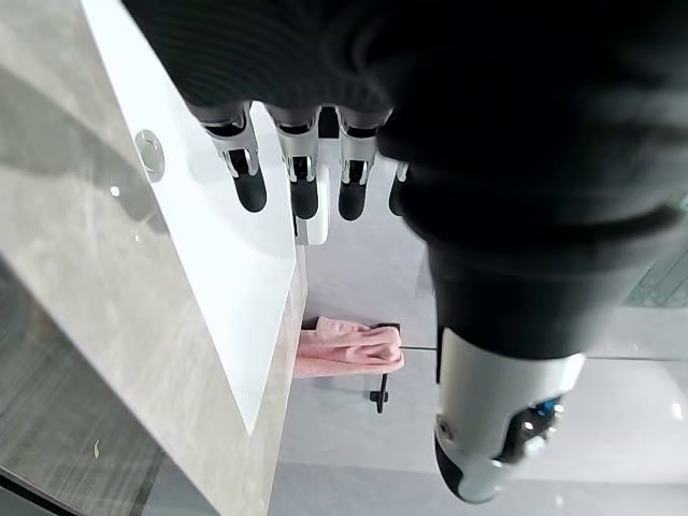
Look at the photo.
Is it the case that the spot at column 88, row 406 is closer to the camera than the spot at column 58, row 269? True or false?
Answer: False.
What's the distance to the spot at column 608, row 241 from the camera position? Use a full sentence.
Answer: Along the camera's viewing axis, the spot at column 608, row 241 is 6.5 cm out.
Assess if the spot at column 67, row 498 is at a larger distance from the camera than the spot at column 127, row 296. True or false?
Answer: True.
Is the spot at column 184, row 57 more remote from the camera than the spot at column 646, row 114? True or false?
Answer: True.
